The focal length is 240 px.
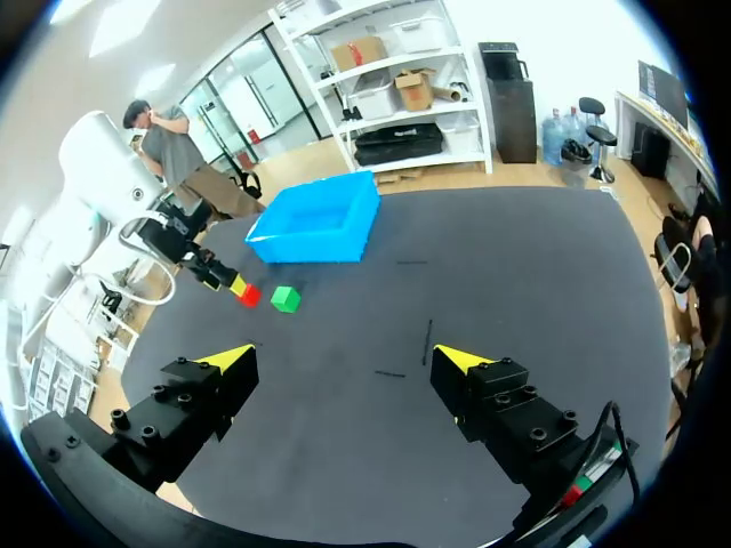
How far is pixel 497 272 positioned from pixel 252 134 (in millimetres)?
4373

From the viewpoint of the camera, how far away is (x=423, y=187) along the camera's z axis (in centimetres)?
166.6

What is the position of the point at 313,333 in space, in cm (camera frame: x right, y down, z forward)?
(-5.5, 9.5, 32.9)

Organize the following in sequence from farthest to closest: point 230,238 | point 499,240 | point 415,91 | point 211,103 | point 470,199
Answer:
point 211,103
point 415,91
point 230,238
point 470,199
point 499,240

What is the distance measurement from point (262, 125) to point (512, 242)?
4.203 m

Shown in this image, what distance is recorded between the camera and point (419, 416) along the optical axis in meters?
0.208

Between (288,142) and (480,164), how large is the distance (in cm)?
314.9

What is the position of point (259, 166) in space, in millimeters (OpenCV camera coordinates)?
(-1652, -1789, 3831)

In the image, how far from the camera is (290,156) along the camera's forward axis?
340.3 cm

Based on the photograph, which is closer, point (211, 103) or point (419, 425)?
point (419, 425)

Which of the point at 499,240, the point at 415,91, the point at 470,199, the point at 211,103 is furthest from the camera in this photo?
the point at 211,103

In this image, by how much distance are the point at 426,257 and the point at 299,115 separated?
3.836m

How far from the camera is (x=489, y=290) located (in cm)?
26.7

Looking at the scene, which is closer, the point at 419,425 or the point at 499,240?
the point at 419,425

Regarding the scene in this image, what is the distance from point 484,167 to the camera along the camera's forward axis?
1.540 metres

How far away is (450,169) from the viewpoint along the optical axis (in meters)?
1.688

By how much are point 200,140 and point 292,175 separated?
1.787 m

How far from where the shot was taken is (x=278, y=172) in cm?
307.5

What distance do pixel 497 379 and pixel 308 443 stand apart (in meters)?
0.253

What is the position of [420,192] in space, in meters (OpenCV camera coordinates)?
(0.134, -0.145, 0.447)

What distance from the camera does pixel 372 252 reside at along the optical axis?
1.278 feet

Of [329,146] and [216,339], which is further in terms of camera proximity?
[329,146]

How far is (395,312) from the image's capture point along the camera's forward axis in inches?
11.96
